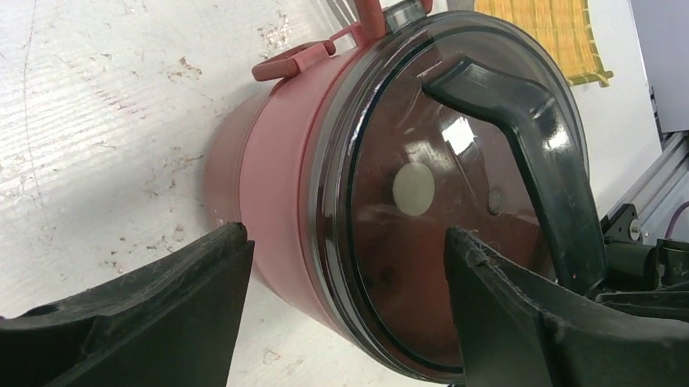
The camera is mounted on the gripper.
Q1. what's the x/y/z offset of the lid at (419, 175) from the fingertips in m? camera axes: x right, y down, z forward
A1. [0.027, -0.020, 0.008]

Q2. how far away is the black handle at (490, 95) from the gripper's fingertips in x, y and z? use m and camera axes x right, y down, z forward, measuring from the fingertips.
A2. [0.045, -0.044, -0.017]

